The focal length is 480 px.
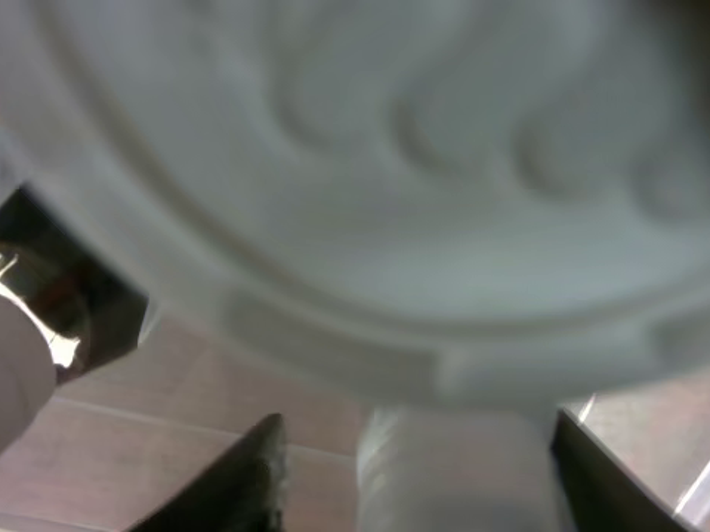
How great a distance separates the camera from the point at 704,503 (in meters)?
0.205

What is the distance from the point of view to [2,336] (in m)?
0.077

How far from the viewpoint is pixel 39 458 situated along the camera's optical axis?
240 millimetres

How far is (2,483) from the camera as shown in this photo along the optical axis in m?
0.251

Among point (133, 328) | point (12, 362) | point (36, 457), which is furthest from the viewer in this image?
point (36, 457)

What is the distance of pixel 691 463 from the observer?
19.7 centimetres

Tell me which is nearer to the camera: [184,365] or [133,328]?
[133,328]

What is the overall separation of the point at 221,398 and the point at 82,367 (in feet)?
0.400

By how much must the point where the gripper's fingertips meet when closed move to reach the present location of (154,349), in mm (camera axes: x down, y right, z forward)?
(0, -89, 109)

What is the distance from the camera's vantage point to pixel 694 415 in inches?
7.36

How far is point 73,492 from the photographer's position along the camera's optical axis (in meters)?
0.248

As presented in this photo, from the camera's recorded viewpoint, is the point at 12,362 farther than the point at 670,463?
No

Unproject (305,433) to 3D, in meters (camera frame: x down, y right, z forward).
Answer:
(0.074, -0.021, 0.214)

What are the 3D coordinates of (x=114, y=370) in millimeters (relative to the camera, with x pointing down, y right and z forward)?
(44, -101, 211)

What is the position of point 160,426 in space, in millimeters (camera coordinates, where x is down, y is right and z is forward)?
(72, -86, 222)

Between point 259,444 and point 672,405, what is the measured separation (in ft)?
0.572

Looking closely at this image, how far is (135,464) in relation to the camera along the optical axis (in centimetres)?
23.4

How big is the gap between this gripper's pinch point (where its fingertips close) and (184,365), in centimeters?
13.6

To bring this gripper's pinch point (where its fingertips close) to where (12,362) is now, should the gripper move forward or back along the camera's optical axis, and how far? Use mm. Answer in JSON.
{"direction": "back", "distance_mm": 17}

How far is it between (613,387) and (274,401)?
0.461ft

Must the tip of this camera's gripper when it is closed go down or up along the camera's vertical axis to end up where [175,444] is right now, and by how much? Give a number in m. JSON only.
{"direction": "down", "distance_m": 0.047}

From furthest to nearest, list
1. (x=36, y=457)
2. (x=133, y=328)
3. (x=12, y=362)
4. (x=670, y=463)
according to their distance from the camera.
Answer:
(x=36, y=457)
(x=670, y=463)
(x=133, y=328)
(x=12, y=362)

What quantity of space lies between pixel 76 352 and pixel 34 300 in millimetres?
13

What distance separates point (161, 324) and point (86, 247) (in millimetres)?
107

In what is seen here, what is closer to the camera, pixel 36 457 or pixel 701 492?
pixel 701 492

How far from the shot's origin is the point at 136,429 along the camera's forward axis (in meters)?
0.224

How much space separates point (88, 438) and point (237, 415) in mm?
75
